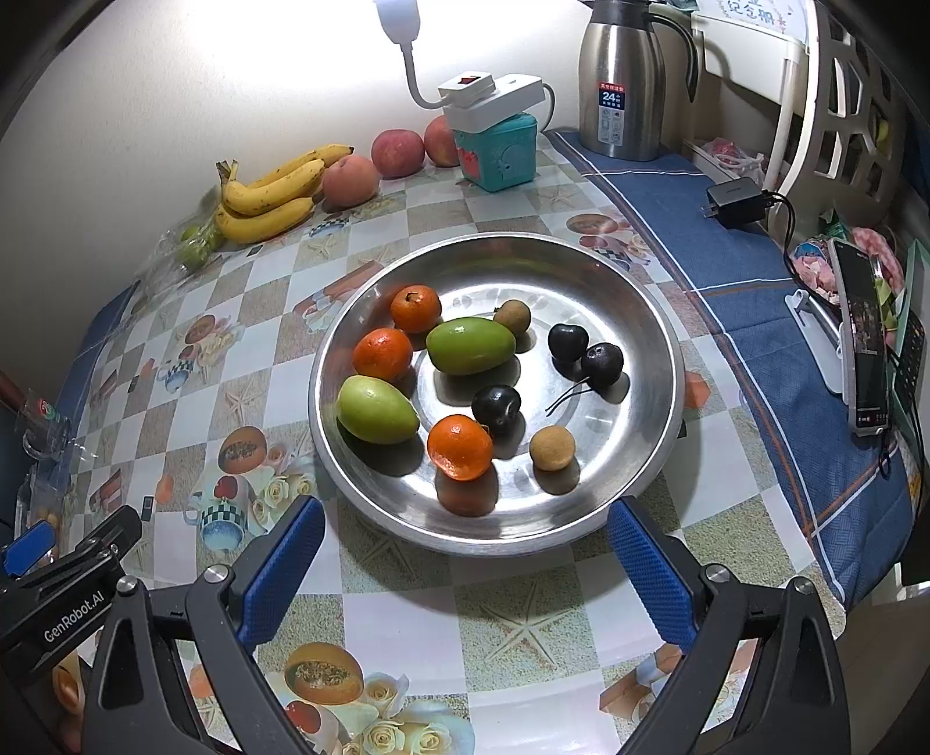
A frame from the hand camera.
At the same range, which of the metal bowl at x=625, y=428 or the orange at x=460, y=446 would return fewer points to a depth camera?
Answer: the orange
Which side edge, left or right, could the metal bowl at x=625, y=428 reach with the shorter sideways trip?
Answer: right
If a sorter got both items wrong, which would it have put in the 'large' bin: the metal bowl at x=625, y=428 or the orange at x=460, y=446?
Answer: the orange
